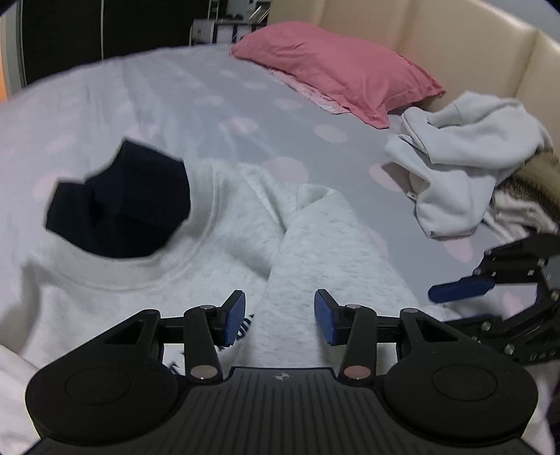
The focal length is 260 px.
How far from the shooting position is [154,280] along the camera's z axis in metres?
0.186

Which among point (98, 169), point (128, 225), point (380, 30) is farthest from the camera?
point (380, 30)

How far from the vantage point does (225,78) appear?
61.3 centimetres

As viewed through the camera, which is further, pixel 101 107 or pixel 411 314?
pixel 101 107

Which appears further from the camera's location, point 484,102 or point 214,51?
point 214,51

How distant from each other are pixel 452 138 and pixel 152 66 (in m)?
0.910

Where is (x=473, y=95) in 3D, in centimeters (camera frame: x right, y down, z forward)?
(33.3, -23.9, 31.3)

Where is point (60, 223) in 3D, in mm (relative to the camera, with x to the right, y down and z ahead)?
(-184, -8, 159)

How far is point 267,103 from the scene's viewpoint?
1.670ft

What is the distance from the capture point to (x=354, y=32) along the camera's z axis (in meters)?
0.803

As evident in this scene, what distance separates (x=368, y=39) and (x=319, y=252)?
1022 millimetres

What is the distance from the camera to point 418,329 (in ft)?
0.252

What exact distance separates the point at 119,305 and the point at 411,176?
407 mm

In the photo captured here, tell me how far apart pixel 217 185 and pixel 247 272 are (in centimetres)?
7.8

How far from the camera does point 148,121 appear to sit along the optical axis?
1.296 ft

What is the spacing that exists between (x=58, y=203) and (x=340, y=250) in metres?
0.242

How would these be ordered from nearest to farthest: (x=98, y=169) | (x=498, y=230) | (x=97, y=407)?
(x=97, y=407)
(x=98, y=169)
(x=498, y=230)

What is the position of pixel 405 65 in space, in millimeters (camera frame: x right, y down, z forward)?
(366, -496, 593)

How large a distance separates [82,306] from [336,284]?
190 mm

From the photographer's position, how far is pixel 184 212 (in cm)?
20.4

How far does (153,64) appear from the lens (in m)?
0.715

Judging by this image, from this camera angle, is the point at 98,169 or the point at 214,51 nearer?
the point at 98,169

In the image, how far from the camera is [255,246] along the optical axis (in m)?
0.196
